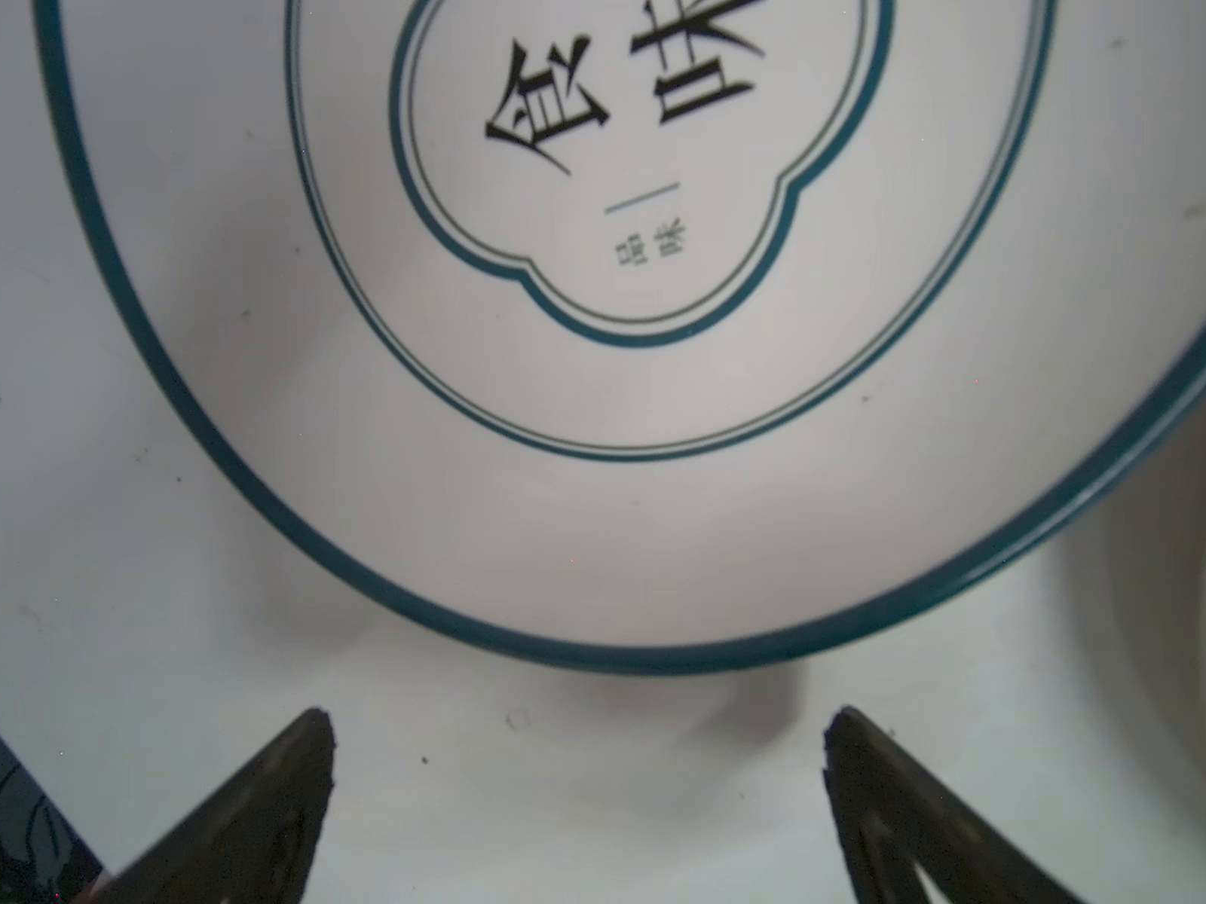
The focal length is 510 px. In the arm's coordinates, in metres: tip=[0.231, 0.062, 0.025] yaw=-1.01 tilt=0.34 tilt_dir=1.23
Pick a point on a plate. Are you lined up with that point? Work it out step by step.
Plate: pixel (663, 325)
Where the gripper would land: (589, 673)
Gap right in the picture ≈ 0.014 m
Gap up in the picture ≈ 0.069 m
Picture right, in the arm's axes = (cos(yaw), sin(yaw)) = (cos(-1.01), sin(-1.01)) = (0.532, -0.847)
Picture up, in the arm's axes = (-sin(yaw), cos(yaw)) = (0.847, 0.532)
Move = gap right × picture right + gap up × picture up = 0.014 × (0.532, -0.847) + 0.069 × (0.847, 0.532) = (0.066, 0.025) m
New position = tip + move = (0.231, 0.062) + (0.066, 0.025) = (0.297, 0.087) m
Distance to move = √(0.066² + 0.025²) = 0.071 m
Lined up (within 0.02 m)? 0.071 ≥ 0.02, so no
